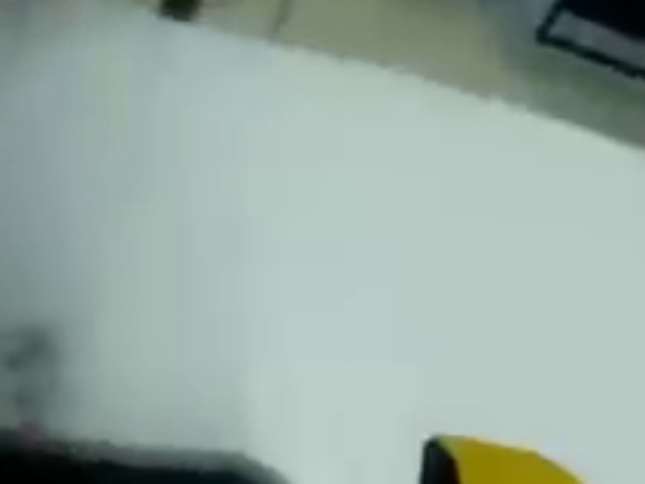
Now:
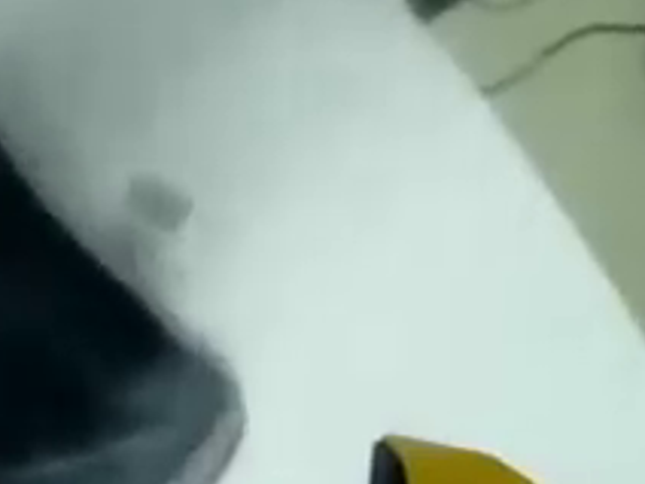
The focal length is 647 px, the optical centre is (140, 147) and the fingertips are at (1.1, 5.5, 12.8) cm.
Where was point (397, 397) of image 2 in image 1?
[418, 354]
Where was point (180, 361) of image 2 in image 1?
out of view
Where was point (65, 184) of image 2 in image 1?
out of view
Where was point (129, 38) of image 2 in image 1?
out of view
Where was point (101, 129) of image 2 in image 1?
out of view
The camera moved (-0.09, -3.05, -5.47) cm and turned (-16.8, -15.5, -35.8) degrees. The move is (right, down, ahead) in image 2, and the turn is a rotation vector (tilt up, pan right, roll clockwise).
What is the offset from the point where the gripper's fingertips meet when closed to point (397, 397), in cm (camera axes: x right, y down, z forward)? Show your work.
Match in image 1: (418, 354)
Lens distortion: too large to triangulate
Depth ≈ 28.4 cm
Right of the camera ≈ 12.6 cm
Down from the camera ≈ 12.3 cm
From the fingertips = (right, down, depth) - fingertips = (12.6, 12.3, 28.4) - (1.1, 5.5, 12.8) = (11.5, 6.8, 15.6) cm
Between the fingers? no
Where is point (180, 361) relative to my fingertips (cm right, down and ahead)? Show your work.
Match in image 1: out of view, so can't triangulate
Depth ≈ 26.2 cm
Right of the camera ≈ 1.7 cm
Down from the camera ≈ 9.0 cm
From the fingertips = (right, down, depth) - fingertips = (1.7, 9.0, 26.2) - (1.1, 5.5, 12.8) = (0.6, 3.5, 13.4) cm
Between the fingers? no
